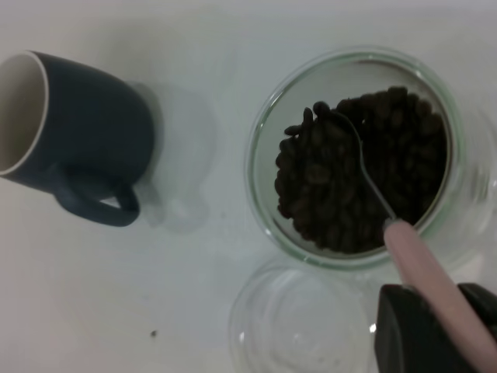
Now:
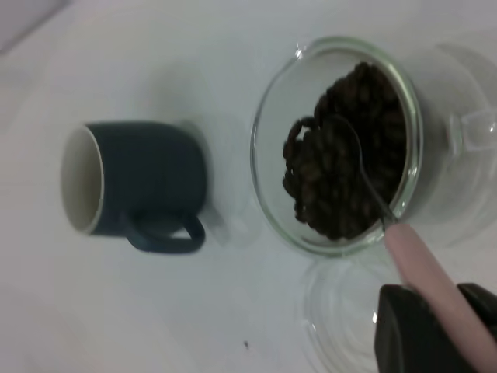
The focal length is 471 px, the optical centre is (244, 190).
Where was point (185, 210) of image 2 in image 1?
[123, 179]
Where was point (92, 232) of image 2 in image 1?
[9, 176]
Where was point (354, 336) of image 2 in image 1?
[283, 348]
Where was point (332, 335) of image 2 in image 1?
[259, 343]
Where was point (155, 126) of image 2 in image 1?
[111, 78]
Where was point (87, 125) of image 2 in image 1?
[36, 54]
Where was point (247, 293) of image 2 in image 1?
[169, 282]
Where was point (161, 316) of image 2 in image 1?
[52, 287]
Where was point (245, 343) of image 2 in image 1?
[153, 332]
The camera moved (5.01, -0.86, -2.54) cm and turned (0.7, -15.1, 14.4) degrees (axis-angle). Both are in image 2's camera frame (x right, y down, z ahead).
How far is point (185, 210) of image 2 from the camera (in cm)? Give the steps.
Same point in image 1: (123, 179)
Lens distortion: small
With the camera's turn undone = (123, 179) rotated by (-0.7, 15.1, -14.4) degrees = (250, 199)
Shift in x = 250 − 185 = 65 px
Pixels from centre = 250 − 244 = 6 px
Depth = (focal length × move right − pixels from centre × move ahead) / shift = (471 × 5.01 − 6 × (-2.54)) / 65 = (2359.71 − (-15.24)) / 65 = 2374.95 / 65 = 36.5 cm
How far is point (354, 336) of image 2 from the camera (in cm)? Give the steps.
Same point in image 1: (283, 348)
Lens distortion: small
With the camera's turn undone = (283, 348) rotated by (-0.7, 15.1, -14.4) degrees = (456, 334)
Shift in x = 456 − 354 = 102 px
Pixels from centre = 456 − 244 = 212 px
Depth = (focal length × move right − pixels from centre × move ahead) / shift = (471 × 5.01 − 212 × (-2.54)) / 102 = (2359.71 − (-538.48)) / 102 = 2898.19 / 102 = 28.4 cm
